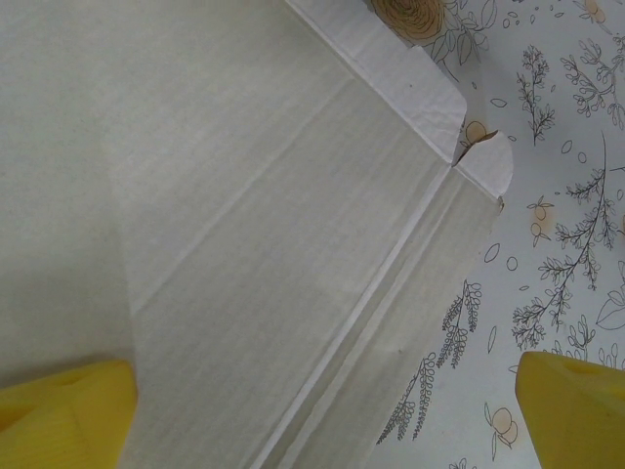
Between pixel (572, 81) and the pale creased inner panel at (293, 244), the one lying at greater depth is pixel (572, 81).
Pixel (158, 222) and the pale creased inner panel at (293, 244) sit about 41 millimetres from each other.
Pixel (365, 400) lies at roughly 122 millimetres from the camera.
The camera is separated from pixel (122, 167) by 108 millimetres.
A string stretched from pixel (572, 81) to pixel (457, 53) would measure 78 millimetres.
